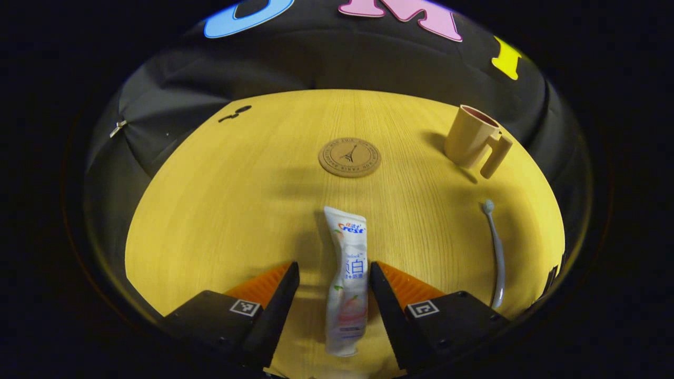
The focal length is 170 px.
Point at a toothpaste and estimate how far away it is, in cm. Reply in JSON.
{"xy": [347, 292], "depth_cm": 11.2}
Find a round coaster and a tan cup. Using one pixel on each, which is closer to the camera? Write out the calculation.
Round coaster: at (349, 157), depth ≈ 24.1 cm
Tan cup: at (474, 135), depth ≈ 17.9 cm
Compare the depths: 17.9 < 24.1
Closer: tan cup
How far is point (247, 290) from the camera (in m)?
0.086
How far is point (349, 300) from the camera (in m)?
0.108
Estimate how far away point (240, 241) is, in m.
0.161
